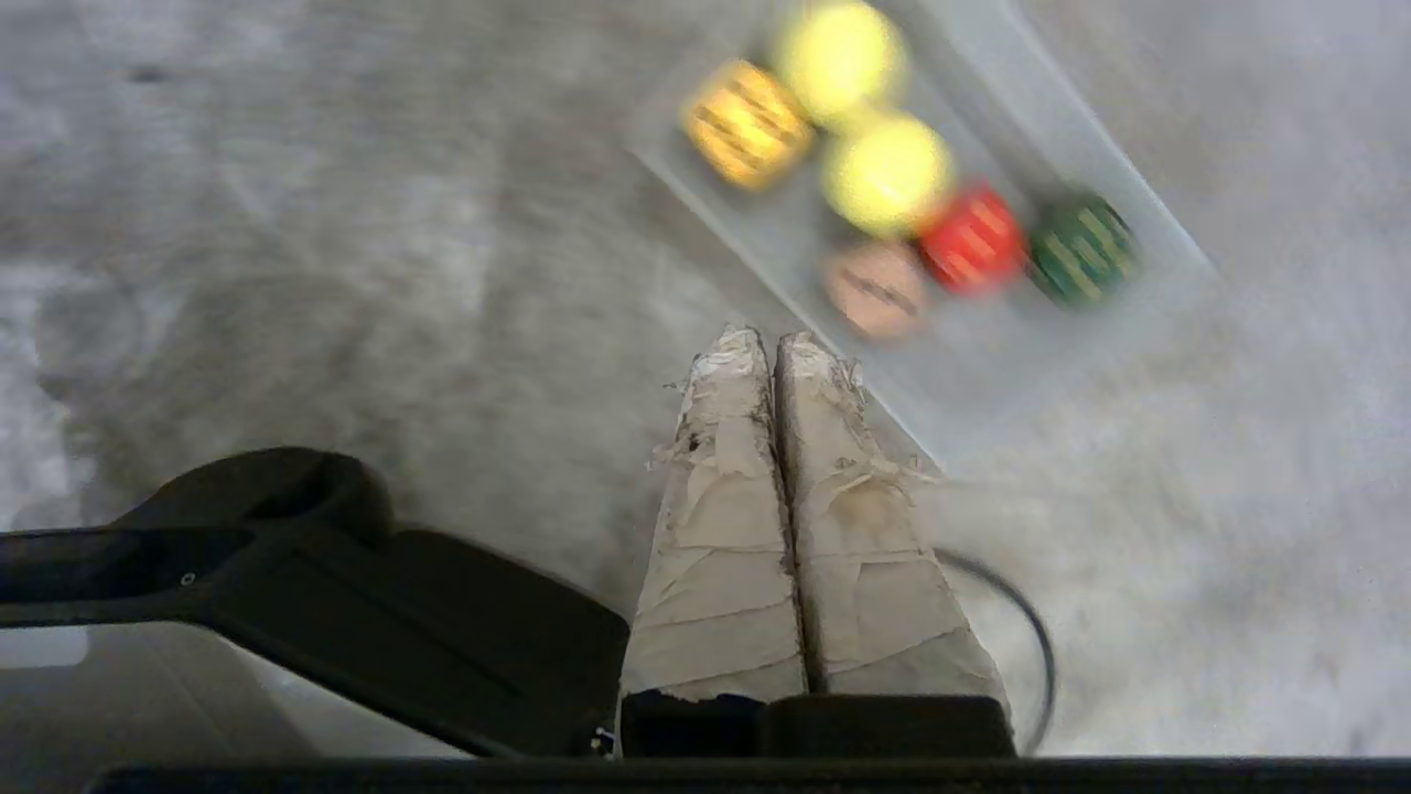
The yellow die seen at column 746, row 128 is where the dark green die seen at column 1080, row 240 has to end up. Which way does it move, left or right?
Left.
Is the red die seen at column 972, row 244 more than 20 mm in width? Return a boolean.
True
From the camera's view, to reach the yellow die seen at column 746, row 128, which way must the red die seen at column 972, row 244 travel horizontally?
Left.
